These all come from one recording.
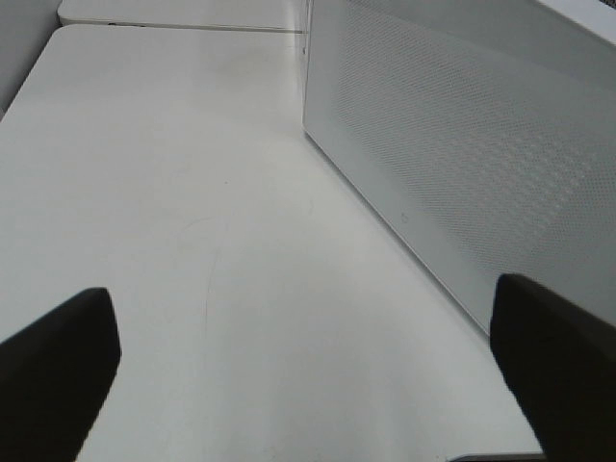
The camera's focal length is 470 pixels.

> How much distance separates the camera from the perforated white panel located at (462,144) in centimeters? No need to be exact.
Roughly 34 centimetres.
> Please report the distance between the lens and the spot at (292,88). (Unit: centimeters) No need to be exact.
Roughly 61 centimetres.
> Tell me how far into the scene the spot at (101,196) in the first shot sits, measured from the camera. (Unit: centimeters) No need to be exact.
Roughly 47 centimetres.
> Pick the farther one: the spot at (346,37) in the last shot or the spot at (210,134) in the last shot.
The spot at (210,134) in the last shot.
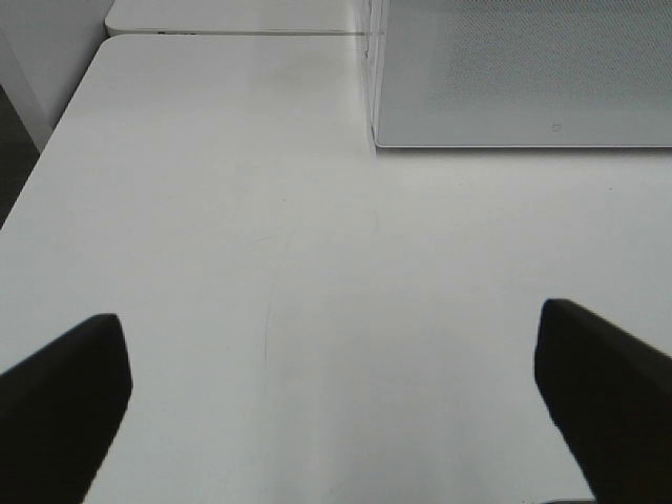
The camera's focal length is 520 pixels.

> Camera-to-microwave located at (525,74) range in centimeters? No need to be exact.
Roughly 49 centimetres.
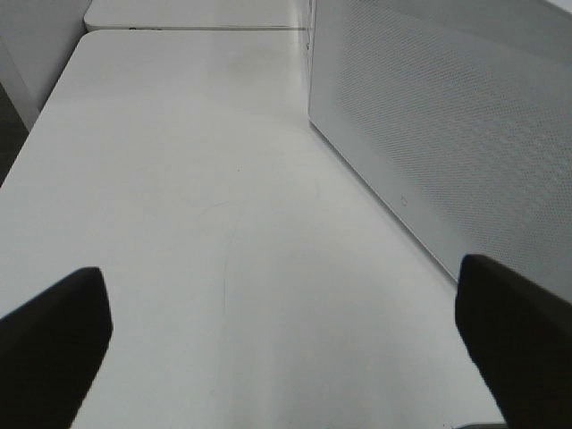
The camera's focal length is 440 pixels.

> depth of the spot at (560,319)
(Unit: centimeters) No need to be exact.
Roughly 9 centimetres.
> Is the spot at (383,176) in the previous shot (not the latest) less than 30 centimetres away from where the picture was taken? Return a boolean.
False
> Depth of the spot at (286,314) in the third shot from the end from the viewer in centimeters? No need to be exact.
Roughly 40 centimetres.
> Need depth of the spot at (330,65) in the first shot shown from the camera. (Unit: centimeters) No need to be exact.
Roughly 45 centimetres.
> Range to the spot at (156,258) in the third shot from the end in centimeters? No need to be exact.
Roughly 43 centimetres.
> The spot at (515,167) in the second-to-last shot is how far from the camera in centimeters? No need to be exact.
Roughly 55 centimetres.
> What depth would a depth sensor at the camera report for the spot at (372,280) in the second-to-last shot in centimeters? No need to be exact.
Roughly 45 centimetres.
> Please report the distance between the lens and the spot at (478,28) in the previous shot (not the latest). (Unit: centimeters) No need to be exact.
Roughly 46 centimetres.
